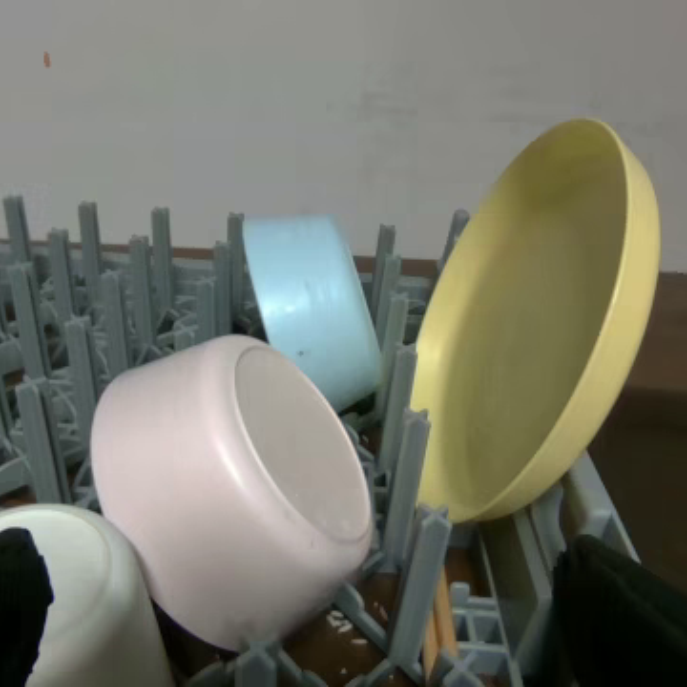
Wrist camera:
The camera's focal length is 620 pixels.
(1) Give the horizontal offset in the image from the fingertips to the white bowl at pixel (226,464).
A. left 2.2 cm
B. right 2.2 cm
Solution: A
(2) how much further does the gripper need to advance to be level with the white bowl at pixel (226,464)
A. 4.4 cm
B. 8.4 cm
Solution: B
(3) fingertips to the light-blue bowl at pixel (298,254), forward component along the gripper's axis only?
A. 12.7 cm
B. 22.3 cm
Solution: B
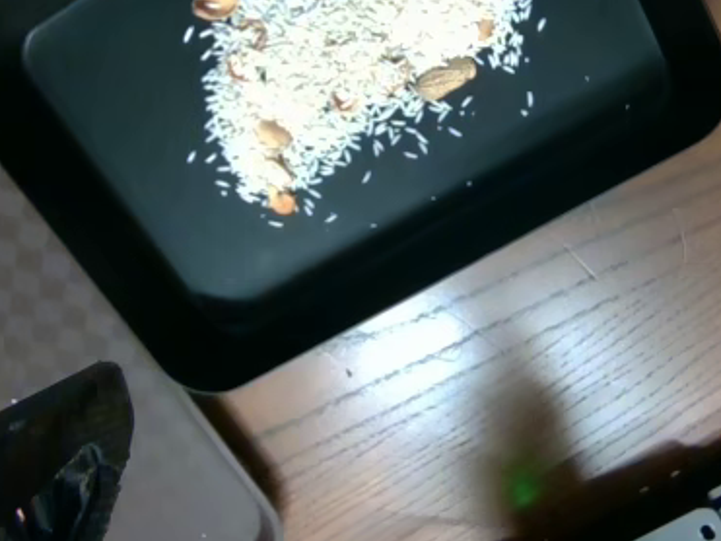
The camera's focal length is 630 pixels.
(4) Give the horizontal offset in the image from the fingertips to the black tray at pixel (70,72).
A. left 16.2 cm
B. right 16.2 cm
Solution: A
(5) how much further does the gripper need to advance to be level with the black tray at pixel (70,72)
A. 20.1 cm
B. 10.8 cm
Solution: A
